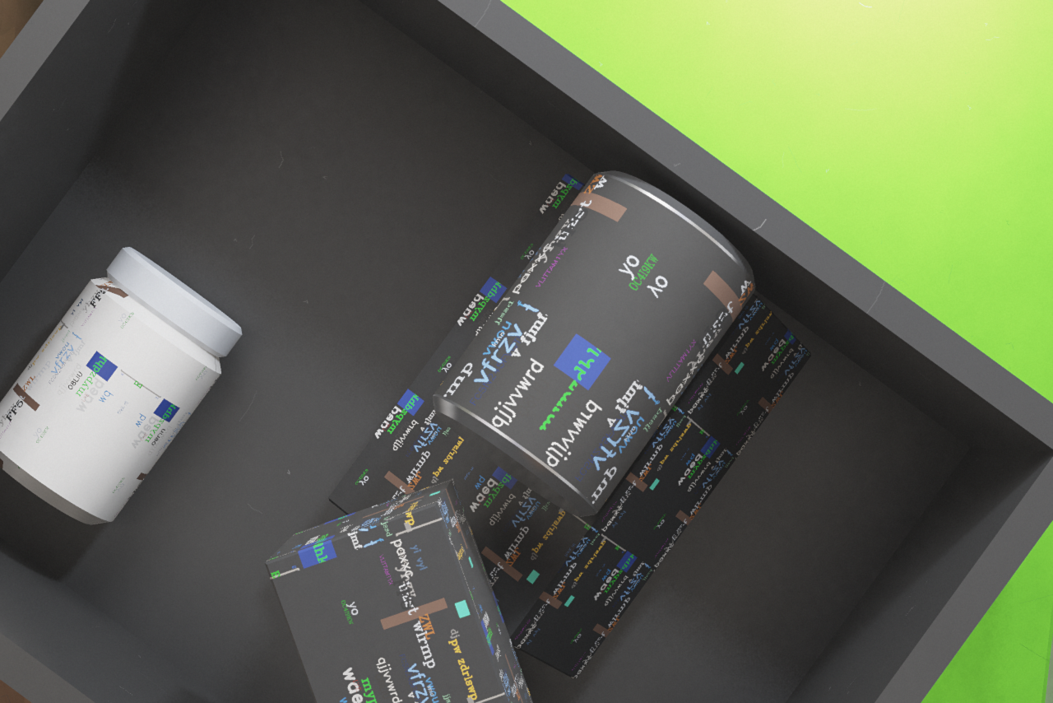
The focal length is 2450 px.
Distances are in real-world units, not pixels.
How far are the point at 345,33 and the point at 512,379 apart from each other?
0.782ft

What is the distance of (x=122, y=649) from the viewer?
0.99 m

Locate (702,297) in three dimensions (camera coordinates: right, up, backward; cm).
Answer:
(6.3, 1.9, -87.9)

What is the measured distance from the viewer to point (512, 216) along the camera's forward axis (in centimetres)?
104.1

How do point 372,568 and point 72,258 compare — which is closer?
point 372,568

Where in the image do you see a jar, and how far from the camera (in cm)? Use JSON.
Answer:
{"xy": [112, 388], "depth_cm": 97.3}

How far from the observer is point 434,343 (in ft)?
3.41

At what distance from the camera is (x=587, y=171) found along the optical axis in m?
1.04

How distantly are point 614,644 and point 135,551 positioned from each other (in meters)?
0.21

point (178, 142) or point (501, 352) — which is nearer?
point (501, 352)

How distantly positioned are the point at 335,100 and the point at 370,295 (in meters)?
0.08

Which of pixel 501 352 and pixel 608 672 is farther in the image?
pixel 608 672

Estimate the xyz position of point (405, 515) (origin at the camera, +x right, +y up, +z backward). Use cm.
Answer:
(-4.2, -5.7, -84.8)

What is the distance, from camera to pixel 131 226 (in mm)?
1041

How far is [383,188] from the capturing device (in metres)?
1.04

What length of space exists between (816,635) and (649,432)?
188 mm

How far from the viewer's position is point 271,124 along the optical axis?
1.04m

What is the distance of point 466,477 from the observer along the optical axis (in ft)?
3.14
